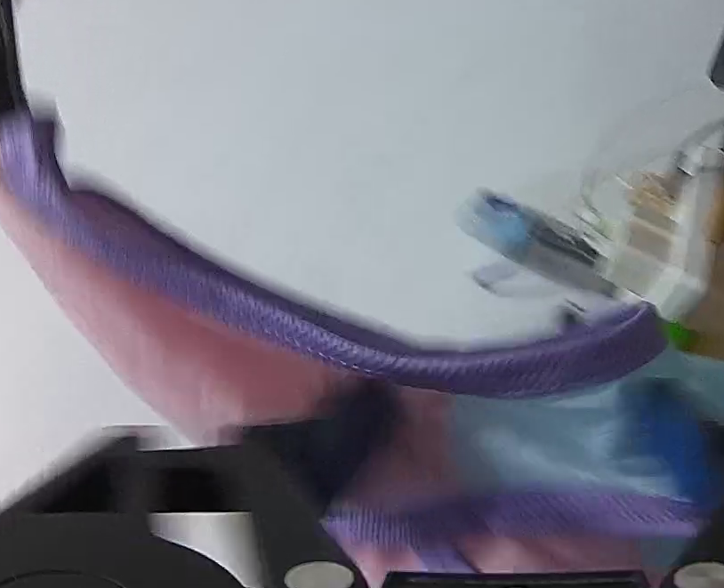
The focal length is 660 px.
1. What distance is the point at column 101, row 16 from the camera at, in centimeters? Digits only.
98.6
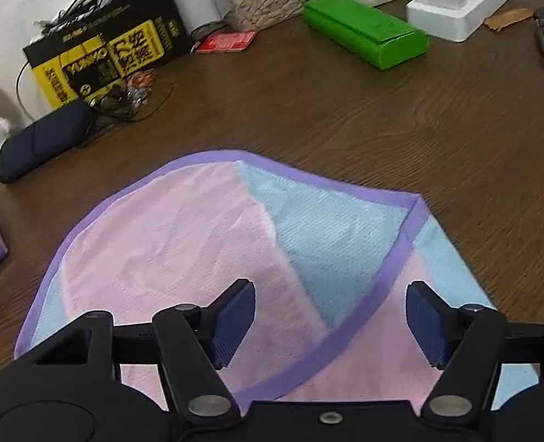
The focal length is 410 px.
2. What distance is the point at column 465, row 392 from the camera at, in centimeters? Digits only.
6.2
